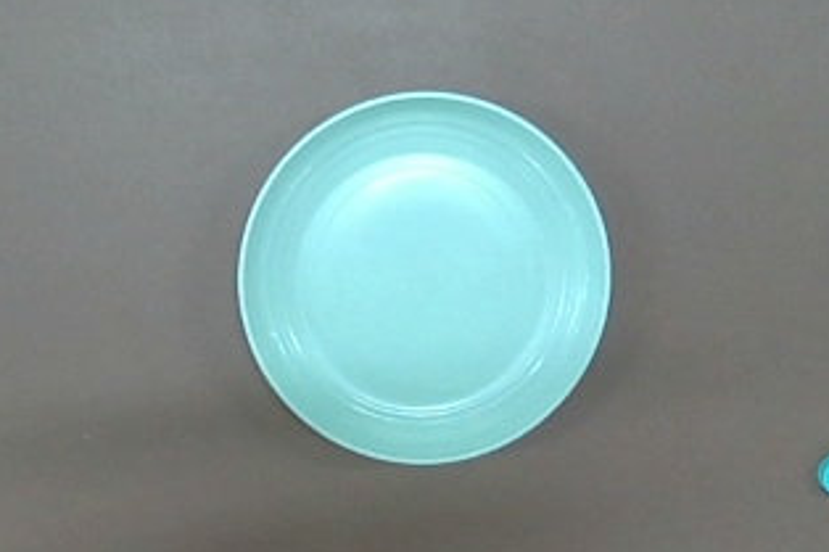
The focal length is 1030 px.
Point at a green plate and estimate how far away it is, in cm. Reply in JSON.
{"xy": [423, 281], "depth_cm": 56.2}
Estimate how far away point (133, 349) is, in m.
0.57
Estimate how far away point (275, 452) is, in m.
0.58
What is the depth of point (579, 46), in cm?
54.4
